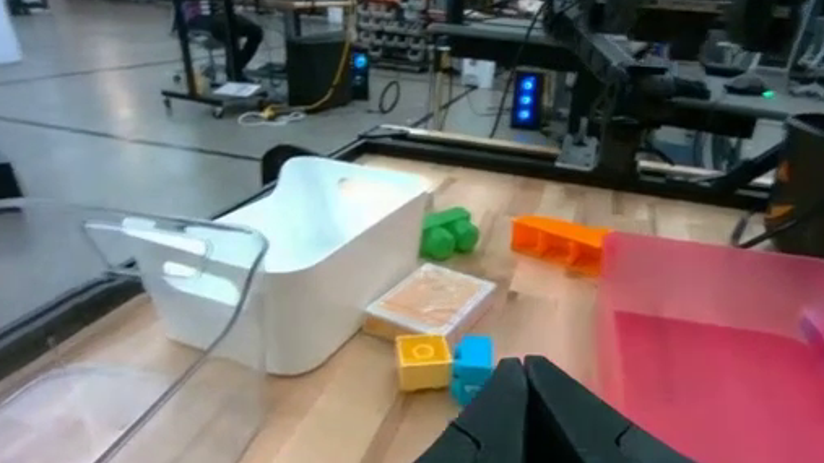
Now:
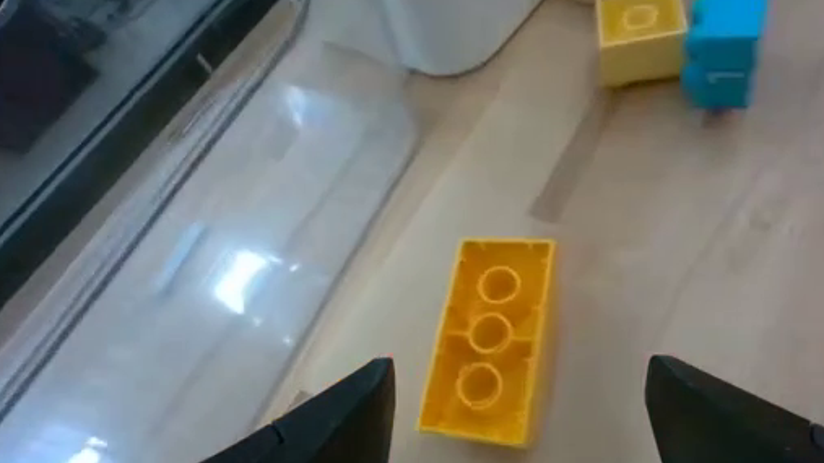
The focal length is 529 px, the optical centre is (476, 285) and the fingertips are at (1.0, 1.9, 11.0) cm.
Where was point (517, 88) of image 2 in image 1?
[339, 388]
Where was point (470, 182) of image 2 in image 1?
[306, 454]
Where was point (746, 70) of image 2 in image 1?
[485, 385]
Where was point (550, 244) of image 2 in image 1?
out of view
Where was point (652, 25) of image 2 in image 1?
[431, 356]
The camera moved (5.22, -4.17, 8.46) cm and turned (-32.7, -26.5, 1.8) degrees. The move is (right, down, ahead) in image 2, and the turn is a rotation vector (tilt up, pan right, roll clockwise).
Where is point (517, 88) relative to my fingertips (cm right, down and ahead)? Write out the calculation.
Match in image 1: (339, 388)
Lens distortion: small
Corrected for the turn = (339, 388) rotated by (32.7, 26.5, -1.8) degrees = (593, 69)
Disparity in x = 593 − 517 = 76 px
Pixels from centre = 593 − 476 = 117 px
Depth = (focal length × move right − pixels from centre × move ahead) / disparity = (529 × 5.22 − 117 × 8.46) / 76 = (2761.38 − 989.82) / 76 = 1771.56 / 76 = 23.3 cm
Right of the camera = (x − centre x) × depth / focal length = (517 − 476) × 23.3 / 529 = 1.8 cm
Down from the camera = (y − centre y) × depth / focal length = (88 − 285) × 23.3 / 529 = -8.7 cm
From the fingertips = (right, down, depth) − fingertips = (1.8, -8.7, 23.3) − (1.0, 1.9, 11.0) = (0.8, -10.6, 12.3) cm
Between the fingers? no
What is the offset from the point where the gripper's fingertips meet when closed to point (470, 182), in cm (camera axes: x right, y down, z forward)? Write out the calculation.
Match in image 1: (306, 454)
Lens distortion: small
Corrected for the turn = (306, 454) rotated by (32.7, 26.5, -1.8) degrees = (564, 138)
Disparity in x = 564 − 470 = 94 px
Pixels from centre = 564 − 476 = 88 px
Depth = (focal length × move right − pixels from centre × move ahead) / disparity = (529 × 5.22 − 88 × 8.46) / 94 = (2761.38 − 744.48) / 94 = 2016.9 / 94 = 21.5 cm
Right of the camera = (x − centre x) × depth / focal length = (470 − 476) × 21.5 / 529 = -0.2 cm
Down from the camera = (y − centre y) × depth / focal length = (182 − 285) × 21.5 / 529 = -4.2 cm
From the fingertips = (right, down, depth) − fingertips = (-0.2, -4.2, 21.5) − (1.0, 1.9, 11.0) = (-1.2, -6.1, 10.5) cm
Between the fingers? no
